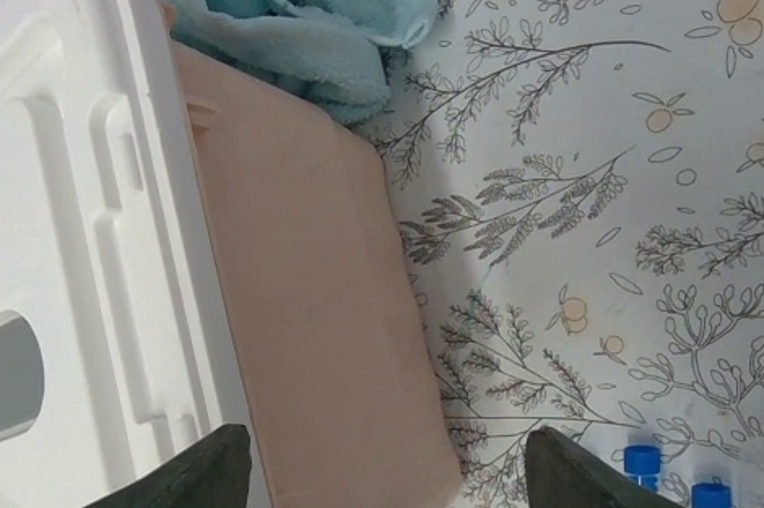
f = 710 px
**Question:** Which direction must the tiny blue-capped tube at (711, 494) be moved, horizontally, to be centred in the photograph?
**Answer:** left

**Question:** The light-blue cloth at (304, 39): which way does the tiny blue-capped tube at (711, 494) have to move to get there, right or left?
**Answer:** left

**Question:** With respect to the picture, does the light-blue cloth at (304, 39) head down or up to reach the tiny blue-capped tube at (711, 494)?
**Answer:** down

